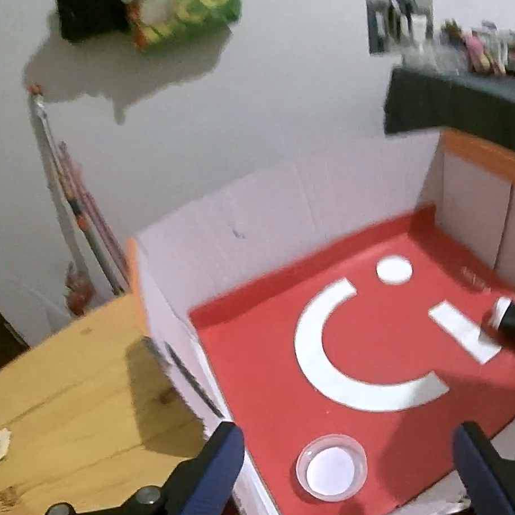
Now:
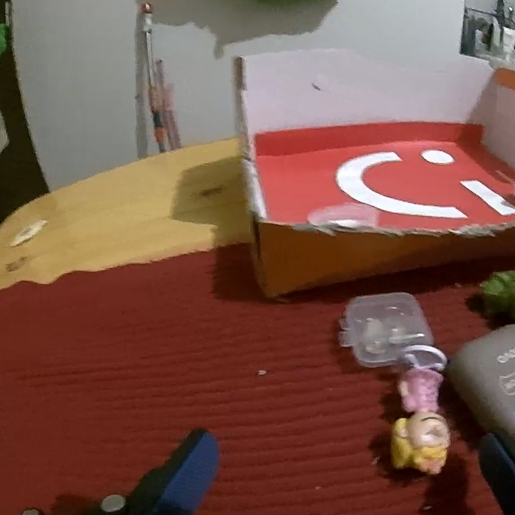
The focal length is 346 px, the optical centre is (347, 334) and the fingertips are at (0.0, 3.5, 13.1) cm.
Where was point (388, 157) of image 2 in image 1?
[342, 293]
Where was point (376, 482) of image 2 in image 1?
out of view
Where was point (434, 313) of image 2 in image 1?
out of view
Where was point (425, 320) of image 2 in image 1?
out of view
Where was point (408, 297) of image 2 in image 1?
out of view
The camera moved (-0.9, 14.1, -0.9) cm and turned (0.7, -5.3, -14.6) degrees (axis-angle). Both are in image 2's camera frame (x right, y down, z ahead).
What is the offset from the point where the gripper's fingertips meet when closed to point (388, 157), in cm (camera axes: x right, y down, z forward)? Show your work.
In image 1: (342, 293)
Lens distortion: too large to triangulate
Depth by eye ≈ 29.9 cm
Right of the camera ≈ 3.9 cm
Down from the camera ≈ -17.0 cm
From the fingertips = (right, down, depth) - fingertips = (3.9, -17.0, 29.9) - (0.0, 3.5, 13.1) = (3.9, -20.5, 16.8) cm
Would closing now pinch that exact spot? no
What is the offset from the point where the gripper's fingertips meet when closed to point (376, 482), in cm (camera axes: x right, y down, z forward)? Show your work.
In image 1: out of view, so can't triangulate
Depth by eye ≈ 11.8 cm
Right of the camera ≈ 1.0 cm
Down from the camera ≈ 5.4 cm
From the fingertips = (right, down, depth) - fingertips = (1.0, 5.4, 11.8) - (0.0, 3.5, 13.1) = (1.0, 1.9, -1.3) cm
Would closing now pinch that exact spot? maybe
